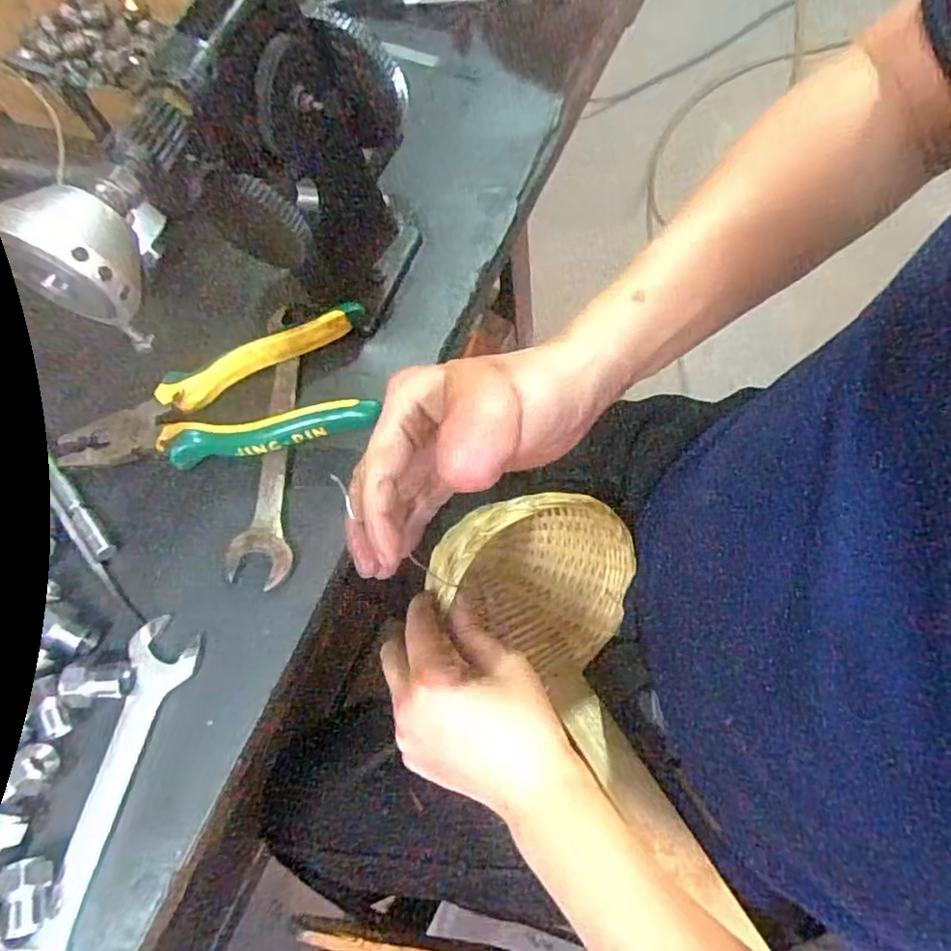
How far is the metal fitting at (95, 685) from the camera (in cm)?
33.6
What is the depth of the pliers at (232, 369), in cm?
38.1
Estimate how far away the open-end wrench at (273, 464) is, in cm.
38.4
